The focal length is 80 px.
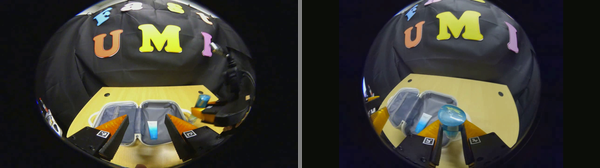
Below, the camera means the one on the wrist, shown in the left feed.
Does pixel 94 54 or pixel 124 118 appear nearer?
pixel 124 118

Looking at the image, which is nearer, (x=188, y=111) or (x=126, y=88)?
(x=188, y=111)

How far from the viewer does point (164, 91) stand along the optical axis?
626 millimetres

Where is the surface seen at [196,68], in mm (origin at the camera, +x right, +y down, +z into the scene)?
(452, -183, 583)

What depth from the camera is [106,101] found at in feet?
1.62

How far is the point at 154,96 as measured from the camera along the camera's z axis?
1.843 feet

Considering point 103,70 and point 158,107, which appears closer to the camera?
point 158,107

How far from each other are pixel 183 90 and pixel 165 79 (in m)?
0.20

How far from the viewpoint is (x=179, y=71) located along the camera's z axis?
606 millimetres

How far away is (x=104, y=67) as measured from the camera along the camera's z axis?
585 mm

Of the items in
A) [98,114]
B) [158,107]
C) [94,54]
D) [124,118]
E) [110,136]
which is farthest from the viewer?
[94,54]

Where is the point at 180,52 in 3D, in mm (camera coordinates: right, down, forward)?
(262, -306, 516)

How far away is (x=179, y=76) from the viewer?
0.63 metres

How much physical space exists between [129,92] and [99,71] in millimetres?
380

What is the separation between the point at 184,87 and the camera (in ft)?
2.20

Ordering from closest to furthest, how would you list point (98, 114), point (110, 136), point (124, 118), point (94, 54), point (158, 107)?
point (110, 136) → point (124, 118) → point (98, 114) → point (158, 107) → point (94, 54)

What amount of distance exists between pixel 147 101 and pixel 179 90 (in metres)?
0.35

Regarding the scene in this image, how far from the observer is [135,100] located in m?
0.51

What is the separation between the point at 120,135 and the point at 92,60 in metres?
0.77

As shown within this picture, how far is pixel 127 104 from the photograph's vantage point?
0.40 m

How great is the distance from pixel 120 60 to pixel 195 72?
2.267ft

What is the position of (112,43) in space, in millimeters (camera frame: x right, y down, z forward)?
(-307, -409, 486)

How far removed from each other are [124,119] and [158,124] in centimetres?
25.8
